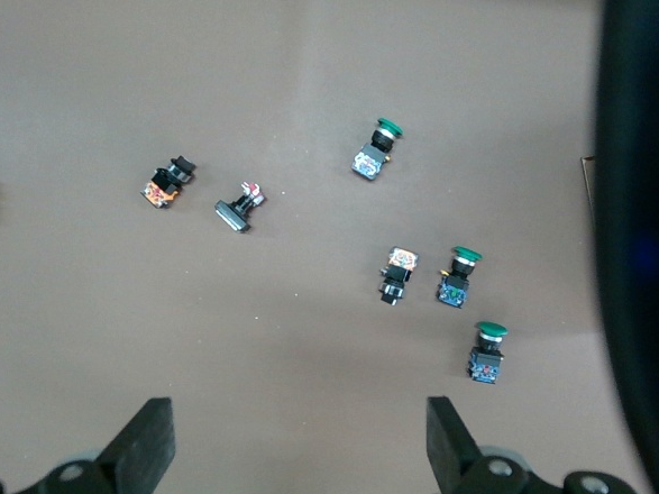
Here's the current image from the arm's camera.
Estimate the camera's range to the surface at column 259, row 492.
A. 0.641 m B. 0.373 m
A
Tell me: the surface at column 150, row 424 or the surface at column 240, row 455, which is nearer the camera?
A. the surface at column 240, row 455 B. the surface at column 150, row 424
B
What's the length of the vector from the surface at column 121, row 126 to the surface at column 259, row 492?
A. 2.151 m B. 1.115 m C. 0.299 m D. 0.578 m
D
Is the surface at column 184, row 11 out past 0.3 m from the camera?
A. No B. Yes
B
How much distance separates the camera from the surface at column 121, row 126?
A. 0.305 m B. 0.628 m
B
Give the depth of the surface at column 346, row 423 relative to the camera.
A. 0.090 m B. 0.173 m C. 0.329 m D. 0.629 m
D
Depth of the surface at column 304, row 197 from the viewer?
A. 1.118 m B. 0.616 m
B
distance the surface at column 184, row 11 and the surface at column 304, row 197
A. 0.173 m B. 0.568 m C. 0.096 m D. 0.314 m
D
